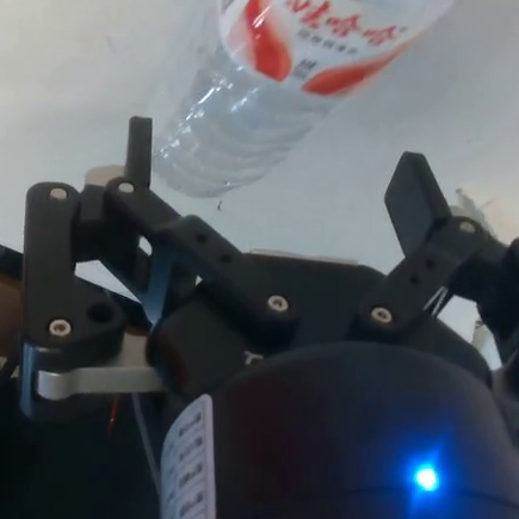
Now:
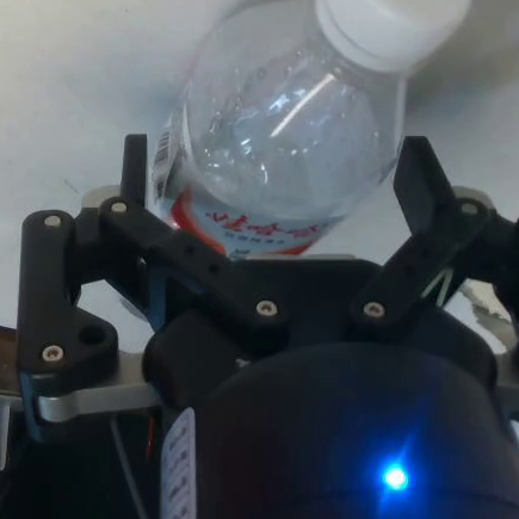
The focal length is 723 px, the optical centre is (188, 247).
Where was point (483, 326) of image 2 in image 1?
hidden
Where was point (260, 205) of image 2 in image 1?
out of view
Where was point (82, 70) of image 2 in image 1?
out of view
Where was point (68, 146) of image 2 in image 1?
out of view
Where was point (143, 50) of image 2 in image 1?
out of view
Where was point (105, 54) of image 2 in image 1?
out of view
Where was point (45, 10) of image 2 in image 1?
out of view
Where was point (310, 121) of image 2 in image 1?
out of view
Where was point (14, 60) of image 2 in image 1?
out of view
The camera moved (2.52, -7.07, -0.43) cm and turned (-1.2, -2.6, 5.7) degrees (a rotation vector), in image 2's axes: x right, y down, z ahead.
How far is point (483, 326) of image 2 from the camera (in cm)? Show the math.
In image 1: hidden, so can't triangulate
Depth by eye ≈ 50.7 cm
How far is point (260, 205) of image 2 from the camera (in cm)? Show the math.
In image 1: out of view, so can't triangulate
Depth by eye ≈ 21.1 cm
